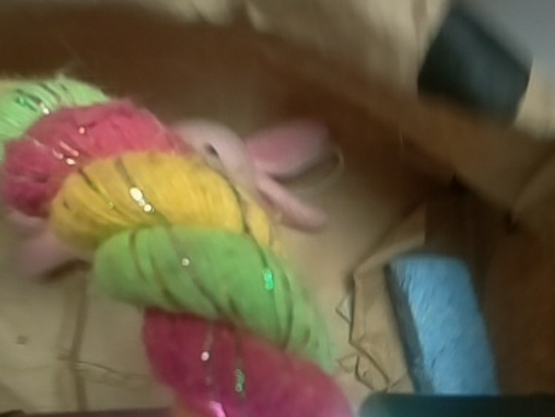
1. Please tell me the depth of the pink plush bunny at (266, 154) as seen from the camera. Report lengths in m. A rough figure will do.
0.17 meters
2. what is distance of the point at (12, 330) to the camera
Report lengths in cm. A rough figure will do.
16 centimeters
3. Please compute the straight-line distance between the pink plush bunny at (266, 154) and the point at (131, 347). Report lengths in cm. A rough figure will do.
8 centimeters
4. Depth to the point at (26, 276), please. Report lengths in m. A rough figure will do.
0.16 meters
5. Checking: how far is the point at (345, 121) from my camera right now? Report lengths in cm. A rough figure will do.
18 centimeters
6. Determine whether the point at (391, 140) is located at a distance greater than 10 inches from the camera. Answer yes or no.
No
